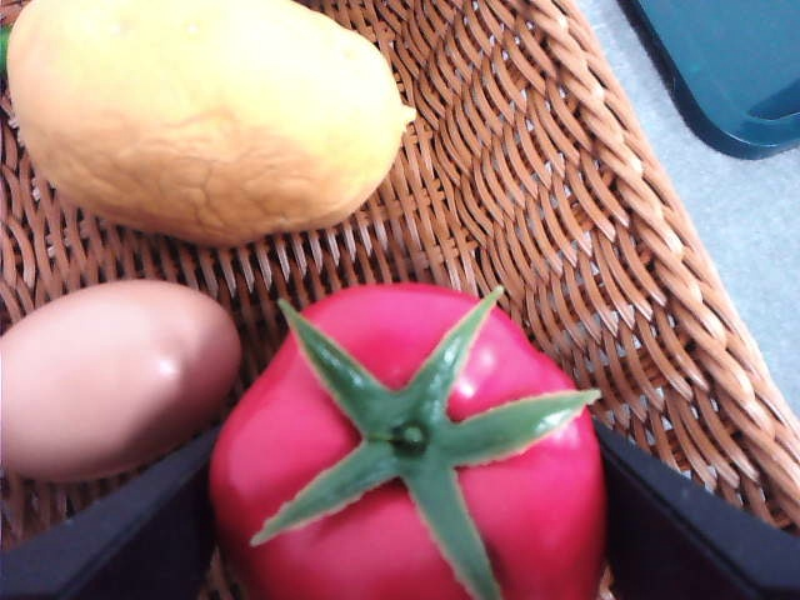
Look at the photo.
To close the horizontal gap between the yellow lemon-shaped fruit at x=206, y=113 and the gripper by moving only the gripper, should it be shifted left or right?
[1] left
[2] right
[1] left

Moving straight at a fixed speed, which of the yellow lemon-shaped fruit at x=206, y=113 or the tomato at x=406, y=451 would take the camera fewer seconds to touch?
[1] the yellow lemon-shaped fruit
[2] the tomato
[2] the tomato

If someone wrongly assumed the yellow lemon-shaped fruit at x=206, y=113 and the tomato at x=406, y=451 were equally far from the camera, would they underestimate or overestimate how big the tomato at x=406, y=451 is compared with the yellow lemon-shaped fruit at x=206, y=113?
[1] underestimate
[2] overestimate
[2] overestimate

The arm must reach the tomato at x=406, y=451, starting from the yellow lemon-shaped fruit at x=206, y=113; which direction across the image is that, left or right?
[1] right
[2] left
[1] right

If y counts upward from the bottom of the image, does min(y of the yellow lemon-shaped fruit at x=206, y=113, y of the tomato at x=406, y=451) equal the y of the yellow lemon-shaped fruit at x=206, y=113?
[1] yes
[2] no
[2] no

